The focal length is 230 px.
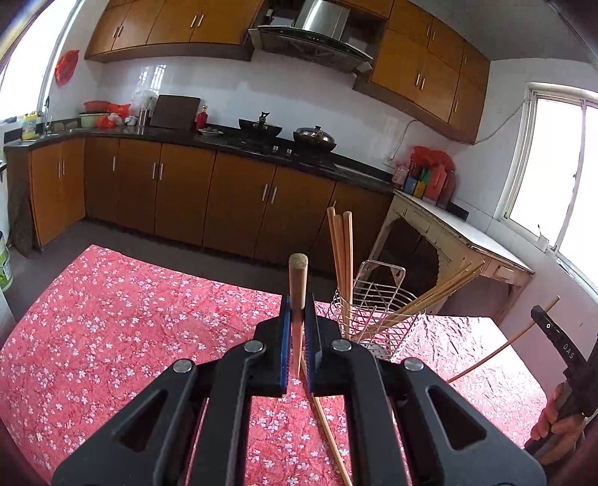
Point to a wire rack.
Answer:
(373, 310)

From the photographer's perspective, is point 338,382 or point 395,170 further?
point 395,170

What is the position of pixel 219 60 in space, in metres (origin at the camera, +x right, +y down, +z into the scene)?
(-0.638, -1.484, 1.360)

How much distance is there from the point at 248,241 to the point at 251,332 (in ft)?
3.962

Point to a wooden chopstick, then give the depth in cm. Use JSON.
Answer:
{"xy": [297, 285], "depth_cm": 10.8}

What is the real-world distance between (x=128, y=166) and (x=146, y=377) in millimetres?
1511

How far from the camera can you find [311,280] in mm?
1614

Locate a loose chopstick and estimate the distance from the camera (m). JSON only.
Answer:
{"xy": [328, 431], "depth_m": 0.211}

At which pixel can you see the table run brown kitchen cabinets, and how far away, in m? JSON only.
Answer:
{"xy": [179, 190], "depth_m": 1.297}

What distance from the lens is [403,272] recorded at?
1.112 ft

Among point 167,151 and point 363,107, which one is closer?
point 167,151

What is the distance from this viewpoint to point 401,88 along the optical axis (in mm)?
1240

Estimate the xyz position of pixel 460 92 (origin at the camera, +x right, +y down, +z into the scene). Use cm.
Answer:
(133.1, -123.4, 122.7)

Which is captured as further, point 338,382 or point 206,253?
point 206,253

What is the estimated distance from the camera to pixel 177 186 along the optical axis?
128.3cm

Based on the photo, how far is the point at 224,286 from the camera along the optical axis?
41.2cm

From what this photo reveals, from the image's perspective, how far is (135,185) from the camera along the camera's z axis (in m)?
1.238

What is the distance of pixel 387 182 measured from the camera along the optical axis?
1.847 meters

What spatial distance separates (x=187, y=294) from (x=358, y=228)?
131.6 centimetres

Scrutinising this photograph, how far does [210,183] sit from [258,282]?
69.0 cm

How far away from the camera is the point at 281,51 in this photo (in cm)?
130.9
